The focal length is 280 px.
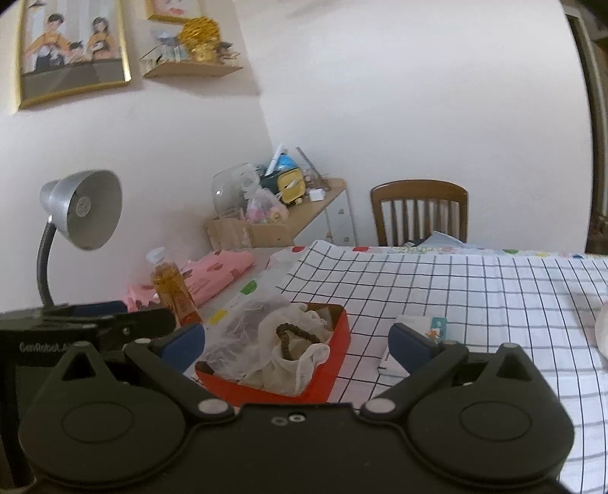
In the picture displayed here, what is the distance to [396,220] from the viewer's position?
4.098ft

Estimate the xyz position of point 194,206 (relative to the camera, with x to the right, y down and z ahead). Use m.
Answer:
(-0.376, -0.192, 0.966)

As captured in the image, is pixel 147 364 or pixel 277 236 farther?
pixel 277 236

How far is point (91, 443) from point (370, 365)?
1.302 feet

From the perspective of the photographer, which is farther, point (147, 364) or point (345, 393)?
point (345, 393)

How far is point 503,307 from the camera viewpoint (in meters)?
0.393

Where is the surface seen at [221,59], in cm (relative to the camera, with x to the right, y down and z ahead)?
(-30.6, -79.1, 89.0)

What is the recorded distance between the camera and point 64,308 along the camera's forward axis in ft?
0.584

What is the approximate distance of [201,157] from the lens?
98.1 cm

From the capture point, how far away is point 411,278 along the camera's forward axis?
21.75 inches

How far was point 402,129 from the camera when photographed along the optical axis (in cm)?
108.6

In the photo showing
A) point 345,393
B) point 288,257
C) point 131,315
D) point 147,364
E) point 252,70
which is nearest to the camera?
point 147,364

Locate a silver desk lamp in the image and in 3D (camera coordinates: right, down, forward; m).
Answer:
[86, 209], at (-0.367, -0.085, 0.382)

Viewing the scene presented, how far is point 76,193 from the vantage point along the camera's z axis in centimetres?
34.2

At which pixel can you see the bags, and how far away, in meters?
[243,334], 0.406 meters

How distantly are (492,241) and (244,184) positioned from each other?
113.1 centimetres

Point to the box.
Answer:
(418, 330)

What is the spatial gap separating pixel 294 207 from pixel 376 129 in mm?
518

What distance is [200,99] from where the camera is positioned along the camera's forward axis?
0.948 m

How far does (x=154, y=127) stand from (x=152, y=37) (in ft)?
1.243
